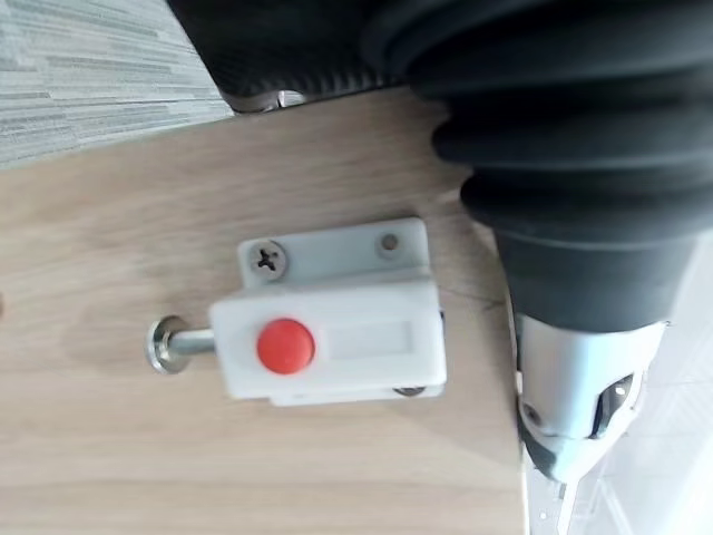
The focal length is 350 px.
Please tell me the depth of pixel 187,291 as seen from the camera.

Around 0.106 m

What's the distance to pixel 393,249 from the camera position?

Around 0.092 m

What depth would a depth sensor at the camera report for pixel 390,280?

Around 0.079 m

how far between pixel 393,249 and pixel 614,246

Around 0.047 m

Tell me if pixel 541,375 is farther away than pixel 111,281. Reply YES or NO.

NO

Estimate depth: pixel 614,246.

Around 0.064 m

